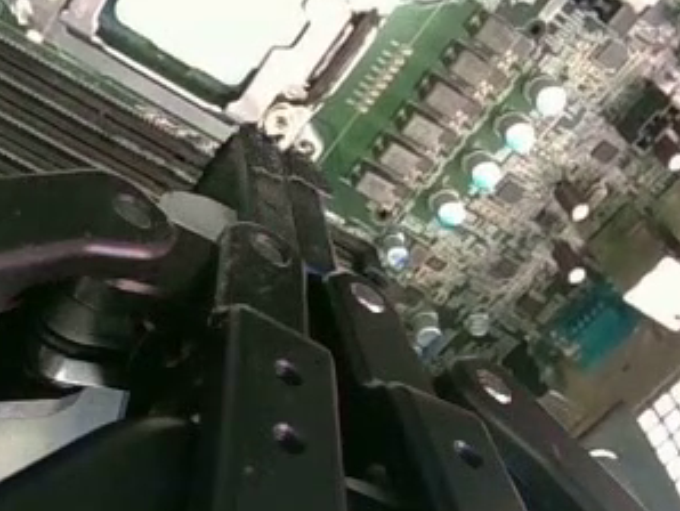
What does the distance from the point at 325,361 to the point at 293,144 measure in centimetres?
16.1

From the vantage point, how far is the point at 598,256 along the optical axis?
27.8 centimetres

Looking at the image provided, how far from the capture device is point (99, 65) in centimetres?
23.2

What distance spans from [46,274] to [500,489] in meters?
0.051

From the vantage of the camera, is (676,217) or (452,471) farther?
(676,217)

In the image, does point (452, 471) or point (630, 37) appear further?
point (630, 37)

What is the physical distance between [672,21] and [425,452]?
193 mm

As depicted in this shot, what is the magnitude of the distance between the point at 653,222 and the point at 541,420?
6.60 inches

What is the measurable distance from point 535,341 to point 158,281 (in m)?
0.213

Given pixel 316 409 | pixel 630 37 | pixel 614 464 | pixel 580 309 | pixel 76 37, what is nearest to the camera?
pixel 316 409

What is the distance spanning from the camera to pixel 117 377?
0.353ft

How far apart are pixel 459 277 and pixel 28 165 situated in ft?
0.438

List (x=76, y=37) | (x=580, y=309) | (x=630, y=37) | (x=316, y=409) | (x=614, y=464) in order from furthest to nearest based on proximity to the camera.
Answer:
(x=580, y=309), (x=614, y=464), (x=630, y=37), (x=76, y=37), (x=316, y=409)

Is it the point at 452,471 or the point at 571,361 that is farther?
the point at 571,361

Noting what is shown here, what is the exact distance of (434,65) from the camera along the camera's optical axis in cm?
24.7

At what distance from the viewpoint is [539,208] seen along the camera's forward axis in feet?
0.906

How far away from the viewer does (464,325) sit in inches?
11.64

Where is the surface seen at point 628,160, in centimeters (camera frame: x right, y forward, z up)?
(8.1, 27.1, 2.7)

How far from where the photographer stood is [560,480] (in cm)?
10.7

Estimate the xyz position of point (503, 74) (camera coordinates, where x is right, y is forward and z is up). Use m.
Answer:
(0.043, 0.251, 0.049)

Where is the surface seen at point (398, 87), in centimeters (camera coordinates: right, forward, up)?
(1.5, 25.0, 4.5)

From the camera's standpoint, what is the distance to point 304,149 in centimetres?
25.7

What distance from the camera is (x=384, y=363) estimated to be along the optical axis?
0.110 metres
